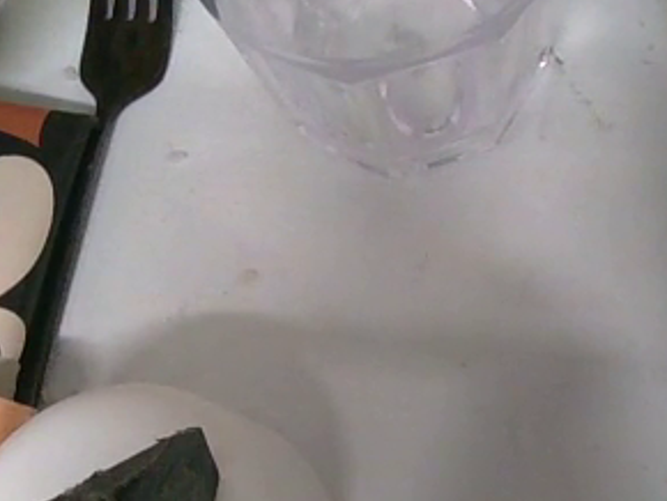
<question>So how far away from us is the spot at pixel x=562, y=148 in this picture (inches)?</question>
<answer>Around 8.2 inches</answer>
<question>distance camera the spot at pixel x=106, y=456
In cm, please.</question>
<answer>Around 16.2 centimeters</answer>
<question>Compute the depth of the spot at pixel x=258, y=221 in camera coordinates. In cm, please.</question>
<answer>Around 21.9 centimeters</answer>
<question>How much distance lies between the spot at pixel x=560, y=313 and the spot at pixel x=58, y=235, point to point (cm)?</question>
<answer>Around 11.9 centimeters</answer>
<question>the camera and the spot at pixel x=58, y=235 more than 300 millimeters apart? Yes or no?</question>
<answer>No</answer>
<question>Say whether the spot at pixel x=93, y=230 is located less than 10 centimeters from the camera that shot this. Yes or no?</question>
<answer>No</answer>
